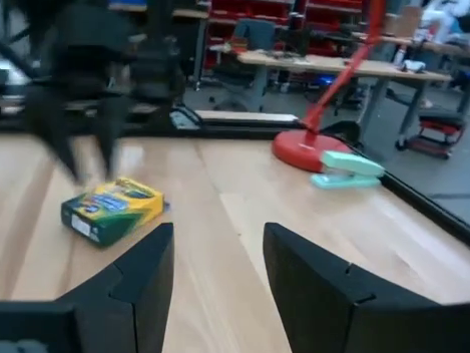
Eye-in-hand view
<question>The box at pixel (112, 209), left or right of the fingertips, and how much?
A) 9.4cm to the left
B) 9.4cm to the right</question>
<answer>A</answer>
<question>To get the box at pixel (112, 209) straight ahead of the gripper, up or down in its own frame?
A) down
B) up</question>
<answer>A</answer>
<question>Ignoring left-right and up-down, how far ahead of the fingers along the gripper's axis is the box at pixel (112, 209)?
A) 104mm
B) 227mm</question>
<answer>B</answer>
